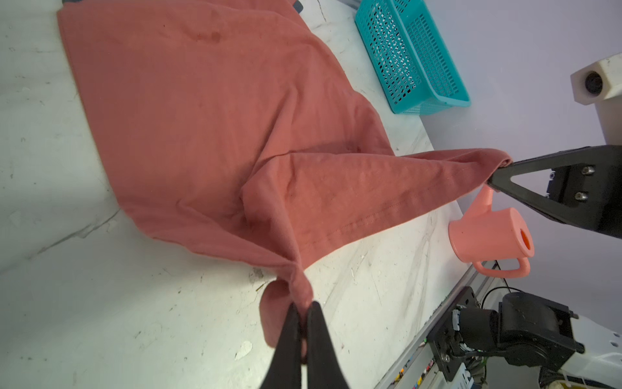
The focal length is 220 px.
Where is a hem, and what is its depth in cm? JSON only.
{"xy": [337, 232], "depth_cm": 26.2}
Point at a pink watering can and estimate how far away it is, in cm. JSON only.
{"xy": [487, 236], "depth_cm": 45.6}
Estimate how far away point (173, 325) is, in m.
0.193
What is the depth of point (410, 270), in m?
0.396
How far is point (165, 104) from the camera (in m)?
0.245
